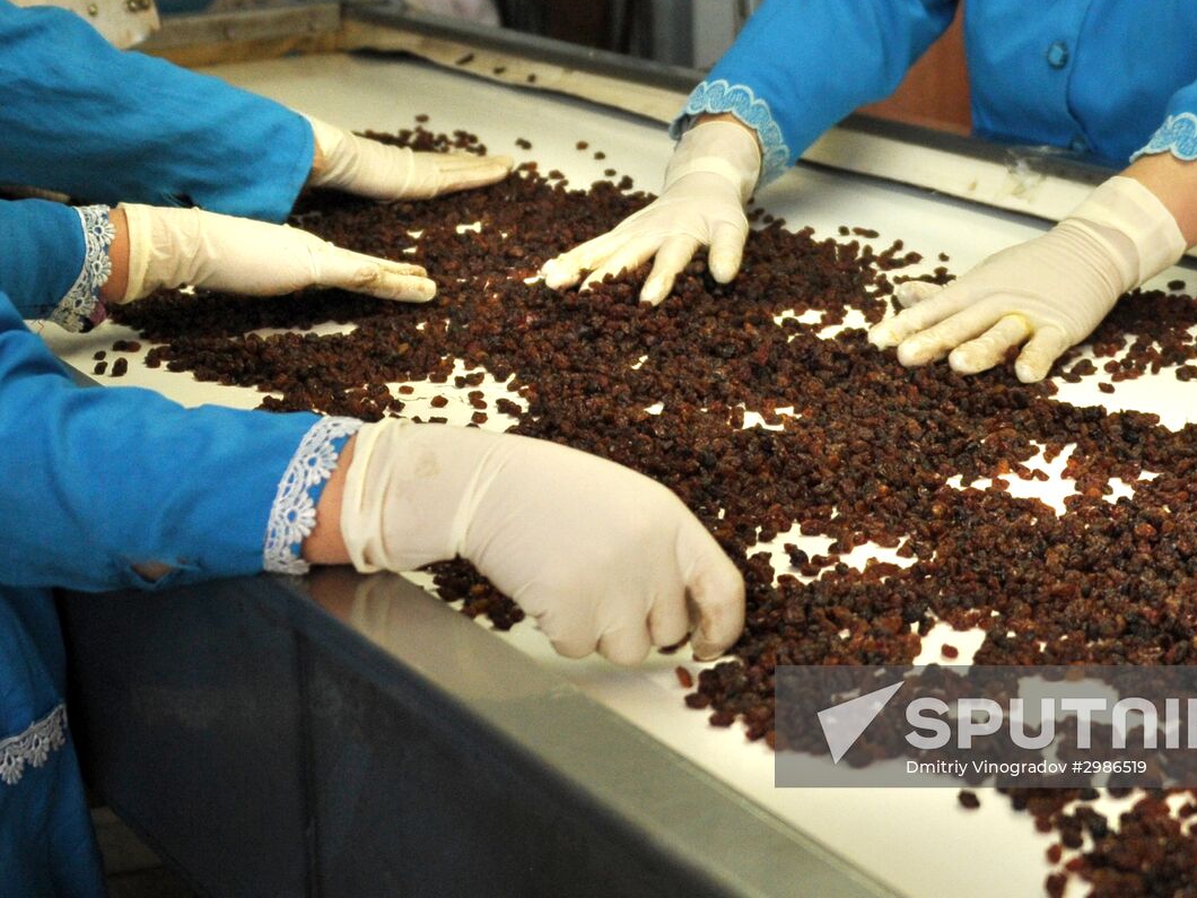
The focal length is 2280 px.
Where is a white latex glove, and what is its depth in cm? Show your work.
Location: (543, 537)
Edge pixels: (350, 463), (742, 612)
Span in the image = sqrt((742 - 350)^2 + (612 - 463)^2) = 419 px
True span: about 23.2 cm
Distance = focal length * true span / span in the image = 2280 * 23.2 / 419 = 126.2 cm
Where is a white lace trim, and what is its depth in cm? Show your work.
Location: (303, 494)
Edge pixels: (271, 570), (333, 418)
Span in the image = sqrt((333 - 271)^2 + (570 - 418)^2) = 164 px
True span: about 9.2 cm
Distance = focal length * true span / span in the image = 2280 * 9.2 / 164 = 127.9 cm
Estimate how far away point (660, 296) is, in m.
1.705
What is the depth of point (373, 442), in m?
1.282
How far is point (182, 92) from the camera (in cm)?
187.4
